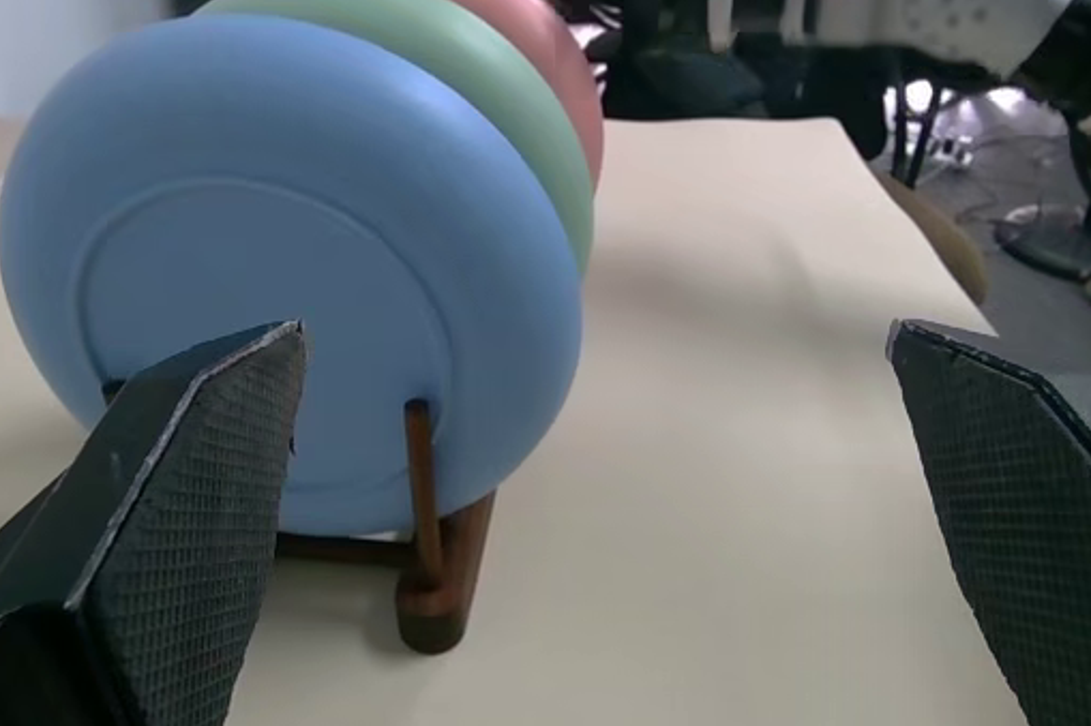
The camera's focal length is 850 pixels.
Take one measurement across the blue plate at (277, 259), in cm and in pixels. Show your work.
True size ≈ 17.8 cm
Edge pixels: (29, 129), (560, 408)
Size in pixels = sqrt((560 - 29)^2 + (408 - 129)^2) = 600 px
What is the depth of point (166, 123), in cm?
22.1
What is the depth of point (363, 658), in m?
0.284
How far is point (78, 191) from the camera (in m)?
0.234
